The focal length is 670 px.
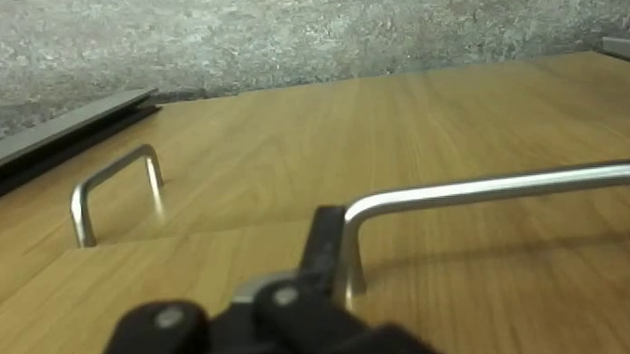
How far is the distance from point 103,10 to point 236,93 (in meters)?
0.222

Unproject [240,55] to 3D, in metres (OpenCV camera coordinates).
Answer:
(-0.103, -0.172, 0.952)

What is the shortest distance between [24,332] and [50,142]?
0.381 m

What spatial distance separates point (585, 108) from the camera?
48.5 centimetres

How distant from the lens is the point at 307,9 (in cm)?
92.3

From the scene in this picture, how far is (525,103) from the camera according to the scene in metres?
0.543

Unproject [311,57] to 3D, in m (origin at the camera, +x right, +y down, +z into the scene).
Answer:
(-0.004, -0.169, 0.941)

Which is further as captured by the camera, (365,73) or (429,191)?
(365,73)

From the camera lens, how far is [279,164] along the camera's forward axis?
1.514 feet

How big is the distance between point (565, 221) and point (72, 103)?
35.00 inches

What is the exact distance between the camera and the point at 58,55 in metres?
0.983

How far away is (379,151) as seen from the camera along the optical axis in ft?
1.505

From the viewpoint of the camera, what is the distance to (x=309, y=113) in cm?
65.2

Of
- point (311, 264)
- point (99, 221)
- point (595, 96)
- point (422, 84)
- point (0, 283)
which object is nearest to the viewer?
point (311, 264)

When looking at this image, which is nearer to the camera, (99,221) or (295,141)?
(99,221)

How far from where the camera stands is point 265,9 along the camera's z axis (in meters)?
0.930

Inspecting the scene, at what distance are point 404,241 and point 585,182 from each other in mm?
72

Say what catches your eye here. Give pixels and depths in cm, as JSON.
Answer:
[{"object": "metal handle", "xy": [501, 185], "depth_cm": 20.0}]
